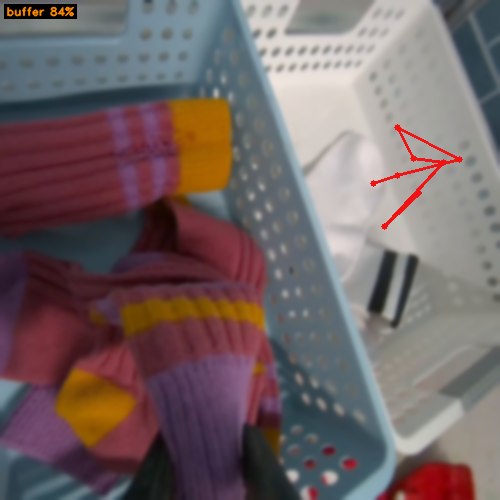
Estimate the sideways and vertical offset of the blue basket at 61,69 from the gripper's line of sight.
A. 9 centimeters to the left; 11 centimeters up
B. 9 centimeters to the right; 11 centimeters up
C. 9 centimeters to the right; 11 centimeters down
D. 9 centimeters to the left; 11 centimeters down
A.
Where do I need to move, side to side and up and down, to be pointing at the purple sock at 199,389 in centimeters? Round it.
0 centimeters to the left; 2 centimeters up
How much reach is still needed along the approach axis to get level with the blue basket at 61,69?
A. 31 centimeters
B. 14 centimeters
B.
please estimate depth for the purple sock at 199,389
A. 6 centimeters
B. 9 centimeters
B.
